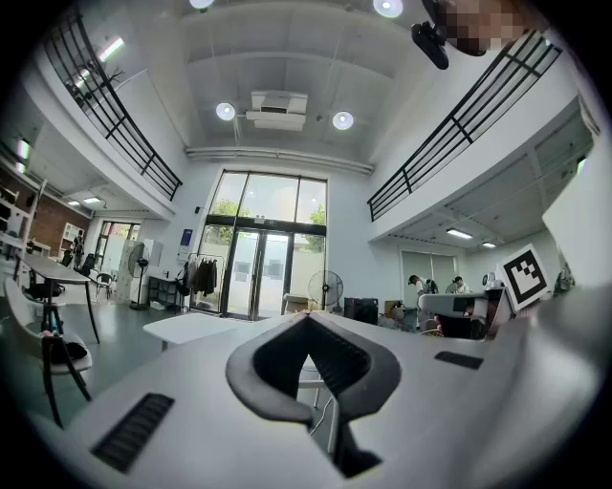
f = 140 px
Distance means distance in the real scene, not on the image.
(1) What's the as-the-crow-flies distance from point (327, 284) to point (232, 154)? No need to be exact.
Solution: ~468cm.
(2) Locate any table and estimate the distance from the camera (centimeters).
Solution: (191, 328), 67cm
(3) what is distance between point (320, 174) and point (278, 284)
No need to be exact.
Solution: ~356cm.
